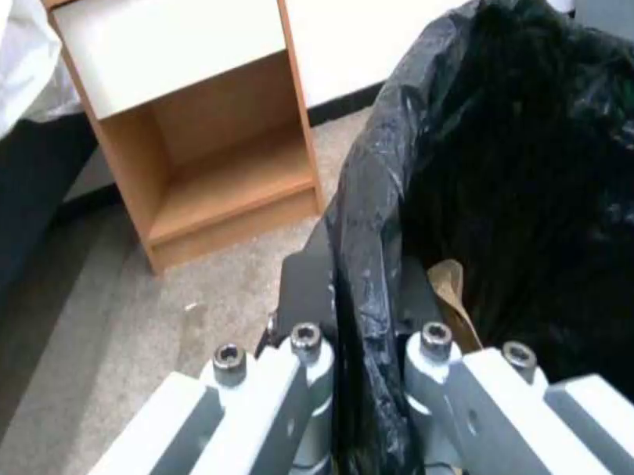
distance from camera to the spot at pixel (50, 213) (millimeters) ... 699
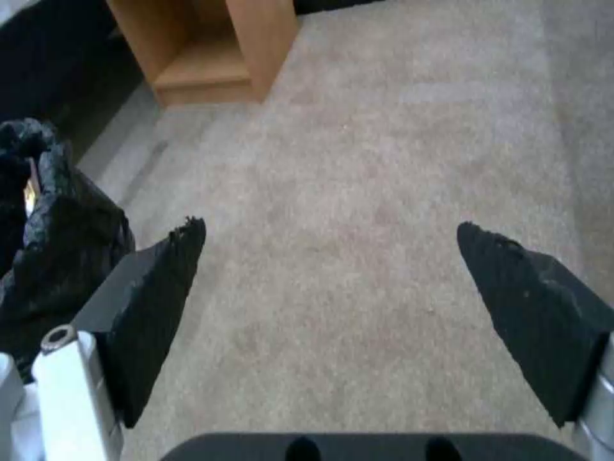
distance from camera to the spot at pixel (428, 111) (millimeters) ... 676
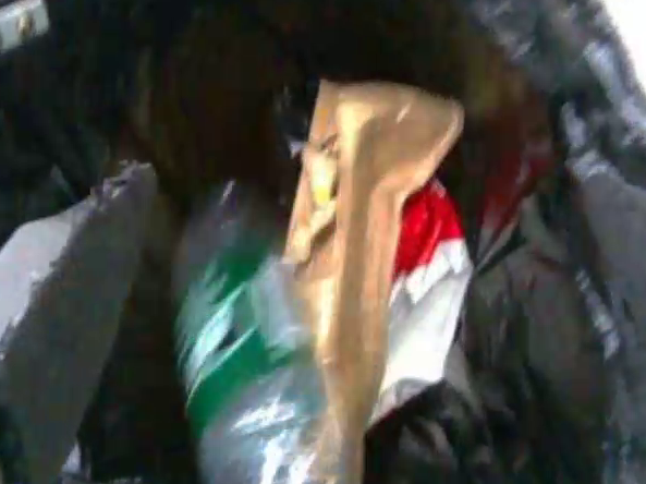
distance from camera to the spot at pixel (78, 348) (millimeters) ... 92
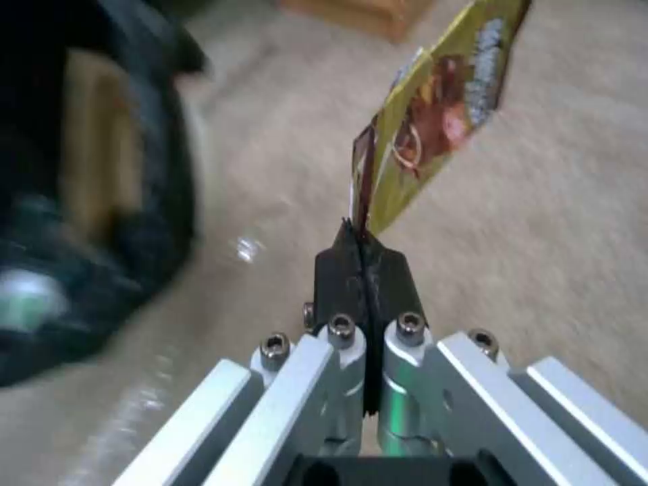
distance from camera to the spot at pixel (176, 399) (millimeters) ... 434
